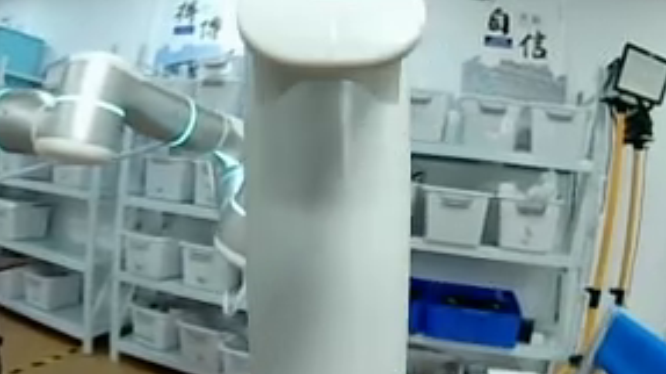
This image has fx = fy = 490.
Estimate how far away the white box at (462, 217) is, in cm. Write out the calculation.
Real size ≈ 24.7 cm
Opposite edges: (426, 212), (484, 221)
Apparent size = sqrt((484 - 426)^2 + (221 - 212)^2) = 59 px
Depth = focal length * real size / apparent size = 490 * 24.7 / 59 = 205.1 cm
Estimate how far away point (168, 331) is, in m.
2.50
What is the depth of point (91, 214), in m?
2.48
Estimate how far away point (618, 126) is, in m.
1.73
